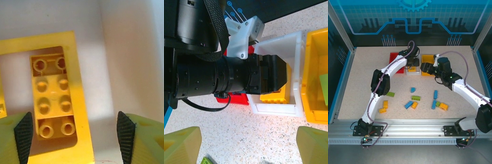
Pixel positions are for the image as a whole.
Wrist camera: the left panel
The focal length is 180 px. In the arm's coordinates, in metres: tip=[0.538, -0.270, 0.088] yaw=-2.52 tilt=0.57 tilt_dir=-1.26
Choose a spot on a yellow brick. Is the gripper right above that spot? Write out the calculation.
Yellow brick: at (51, 98)
Spot straight below the gripper: (65, 107)
Offset right in the picture: about -0.010 m
Offset up in the picture: about 0.006 m
Picture right, in the arm's axes = (cos(yaw), sin(yaw)) = (cos(-2.52), sin(-2.52)) = (-0.813, -0.582)
Picture up, in the arm's axes = (-sin(yaw), cos(yaw)) = (0.582, -0.813)
Move = offset right * picture right + offset up * picture up = -0.010 * (-0.813, -0.582) + 0.006 * (0.582, -0.813) = (0.012, 0.001) m
New position = tip + move = (0.538, -0.270) + (0.012, 0.001) = (0.550, -0.269) m
Distance to move = sqrt(0.012^2 + 0.001^2) = 0.012 m
Lined up (within 0.02 m)? 0.012 < 0.02, so yes
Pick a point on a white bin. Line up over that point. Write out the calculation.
White bin: at (129, 37)
Spot straight below the gripper: (65, 107)
Offset right in the picture: about 0.039 m
Offset up in the picture: about 0.047 m
Picture right, in the arm's axes = (cos(yaw), sin(yaw)) = (cos(-2.52), sin(-2.52)) = (-0.813, -0.582)
Picture up, in the arm's axes = (-sin(yaw), cos(yaw)) = (0.582, -0.813)
Move = offset right * picture right + offset up * picture up = 0.039 * (-0.813, -0.582) + 0.047 * (0.582, -0.813) = (-0.004, -0.061) m
New position = tip + move = (0.538, -0.270) + (-0.004, -0.061) = (0.534, -0.331) m
Distance to move = sqrt((-0.004)^2 + (-0.061)^2) = 0.061 m
Lined up already (within 0.02 m)? 0.061 >= 0.02, so no
